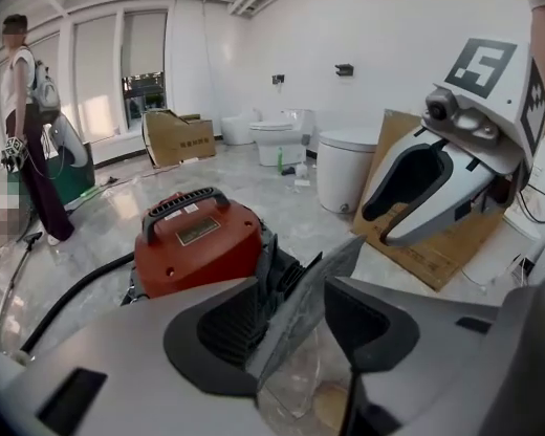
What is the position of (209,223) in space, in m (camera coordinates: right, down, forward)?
(-0.096, 0.010, 0.236)

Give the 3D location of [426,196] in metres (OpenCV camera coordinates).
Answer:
(0.114, -0.014, 0.085)

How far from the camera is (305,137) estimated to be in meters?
1.28

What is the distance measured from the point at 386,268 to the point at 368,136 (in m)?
0.73

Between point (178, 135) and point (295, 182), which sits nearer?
point (295, 182)

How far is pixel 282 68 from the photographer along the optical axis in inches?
66.47

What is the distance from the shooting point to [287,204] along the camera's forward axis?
1.07 meters

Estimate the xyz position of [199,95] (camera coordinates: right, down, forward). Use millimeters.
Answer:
(-1363, -2116, 2242)

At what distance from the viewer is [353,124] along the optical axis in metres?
1.33

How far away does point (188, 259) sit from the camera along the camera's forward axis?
0.596 ft

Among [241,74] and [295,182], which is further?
[241,74]

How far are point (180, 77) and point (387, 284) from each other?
142.63 inches

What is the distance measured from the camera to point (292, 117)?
1.55 meters

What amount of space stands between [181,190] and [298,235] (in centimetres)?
102.9

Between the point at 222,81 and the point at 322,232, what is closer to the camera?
the point at 322,232

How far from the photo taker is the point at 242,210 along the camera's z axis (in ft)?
0.87

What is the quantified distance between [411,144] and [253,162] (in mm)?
1791

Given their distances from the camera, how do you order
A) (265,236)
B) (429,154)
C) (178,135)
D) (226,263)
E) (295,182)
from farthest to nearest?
(178,135), (295,182), (265,236), (226,263), (429,154)

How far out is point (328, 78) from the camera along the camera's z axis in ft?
4.20

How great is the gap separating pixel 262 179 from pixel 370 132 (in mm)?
954

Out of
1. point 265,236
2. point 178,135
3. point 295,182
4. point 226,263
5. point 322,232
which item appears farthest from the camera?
point 178,135

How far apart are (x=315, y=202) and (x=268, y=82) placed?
2286 millimetres

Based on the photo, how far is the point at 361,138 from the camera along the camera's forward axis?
0.69 meters
